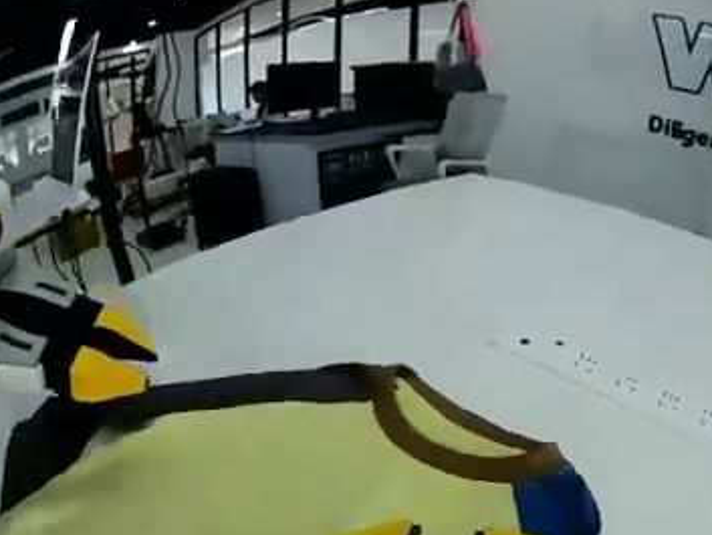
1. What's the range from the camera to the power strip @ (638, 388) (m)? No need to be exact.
0.29 m
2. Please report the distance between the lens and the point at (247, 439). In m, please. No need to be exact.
0.27 m
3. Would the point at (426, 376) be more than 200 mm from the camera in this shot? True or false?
true
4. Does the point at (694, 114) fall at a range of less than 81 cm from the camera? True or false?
false
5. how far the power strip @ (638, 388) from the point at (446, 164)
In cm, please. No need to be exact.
164 cm
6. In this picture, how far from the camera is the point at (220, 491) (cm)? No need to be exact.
23 cm
